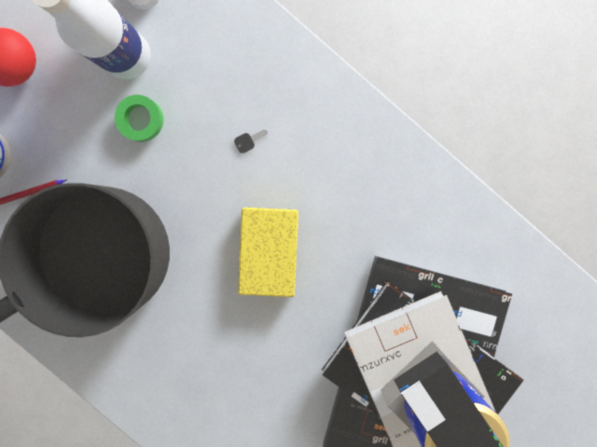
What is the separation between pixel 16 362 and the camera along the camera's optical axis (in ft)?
5.34

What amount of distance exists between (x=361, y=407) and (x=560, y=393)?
0.26 m

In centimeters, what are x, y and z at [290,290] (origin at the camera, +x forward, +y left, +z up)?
(70.8, 1.0, -8.0)

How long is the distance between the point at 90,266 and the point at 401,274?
15.14 inches

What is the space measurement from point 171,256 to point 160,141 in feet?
0.47

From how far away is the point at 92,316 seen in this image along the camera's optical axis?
28.73 inches

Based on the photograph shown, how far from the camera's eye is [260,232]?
705mm

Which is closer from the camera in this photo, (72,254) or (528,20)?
(72,254)

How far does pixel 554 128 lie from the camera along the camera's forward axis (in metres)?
1.60

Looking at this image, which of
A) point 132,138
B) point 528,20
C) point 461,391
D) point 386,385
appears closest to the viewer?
point 461,391

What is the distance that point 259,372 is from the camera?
74.4 centimetres

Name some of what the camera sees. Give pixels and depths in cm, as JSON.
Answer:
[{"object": "pot", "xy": [81, 258], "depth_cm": 73.3}]

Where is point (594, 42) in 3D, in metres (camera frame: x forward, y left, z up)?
(1.587, -0.799, 0.489)

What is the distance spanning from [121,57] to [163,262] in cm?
23.7

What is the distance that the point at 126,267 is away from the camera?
0.73m

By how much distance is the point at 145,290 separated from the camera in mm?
643

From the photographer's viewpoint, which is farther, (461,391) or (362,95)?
(362,95)

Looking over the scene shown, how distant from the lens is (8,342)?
1.62 metres
